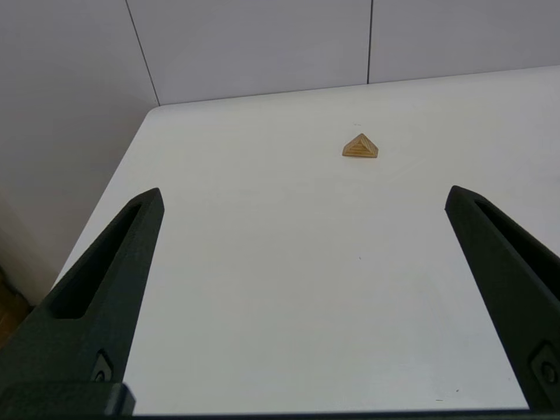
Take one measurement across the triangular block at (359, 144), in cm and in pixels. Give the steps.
True span ≈ 4.2 cm
Edges: (345, 144), (376, 146)
Span in pixels = √((376 - 345)² + (146 - 144)²) = 31 px
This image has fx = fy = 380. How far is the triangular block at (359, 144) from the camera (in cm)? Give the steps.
Depth = focal length · true span / span in pixels = 380 · 4.2 / 31 = 51.5 cm
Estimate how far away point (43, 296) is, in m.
1.207
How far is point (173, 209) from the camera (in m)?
0.473
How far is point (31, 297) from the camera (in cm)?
121.5
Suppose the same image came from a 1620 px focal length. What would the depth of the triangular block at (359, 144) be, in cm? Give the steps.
Depth = focal length · true span / span in pixels = 1620 · 4.2 / 31 = 219.5 cm
